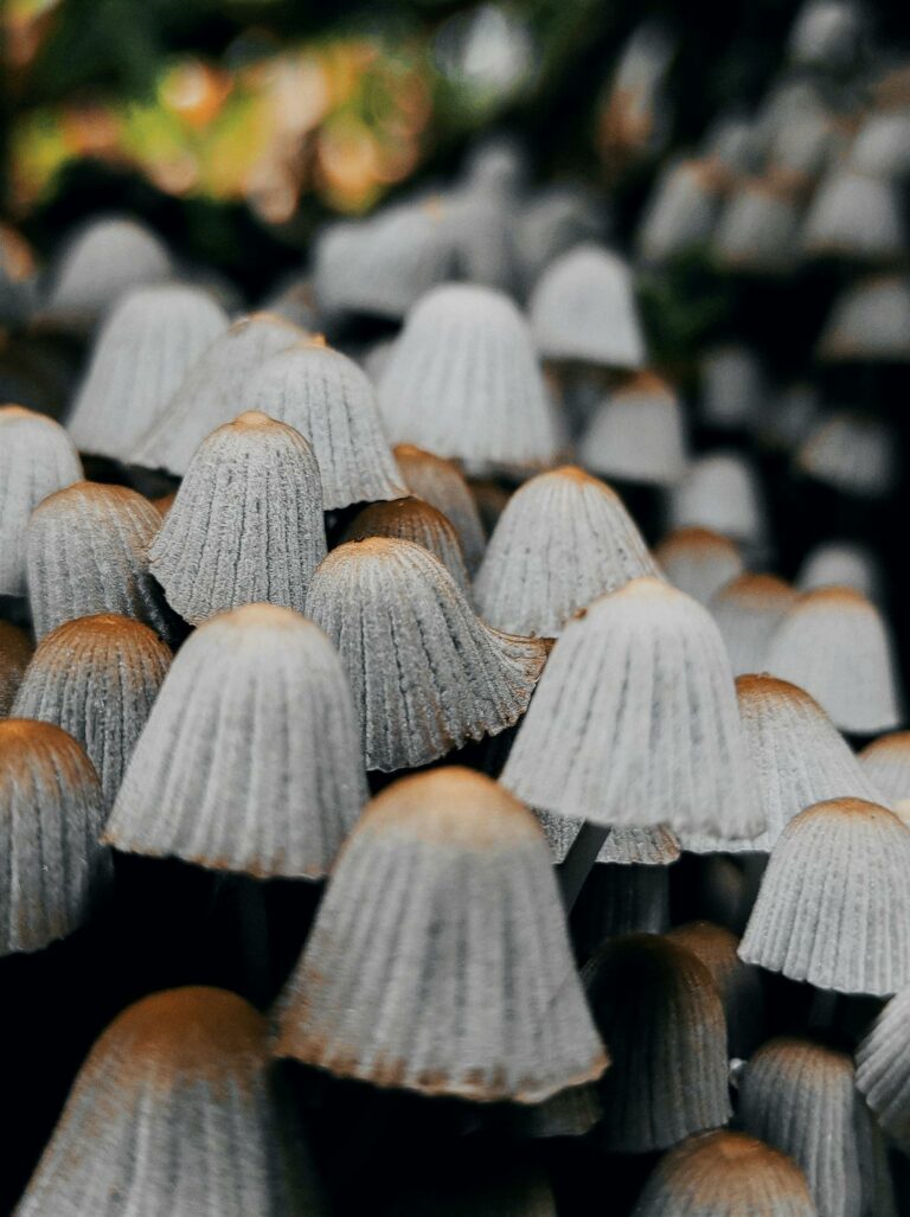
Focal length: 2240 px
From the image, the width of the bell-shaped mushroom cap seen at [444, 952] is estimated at 0.014 metres.
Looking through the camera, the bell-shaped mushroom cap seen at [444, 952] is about 0.096 metres away.
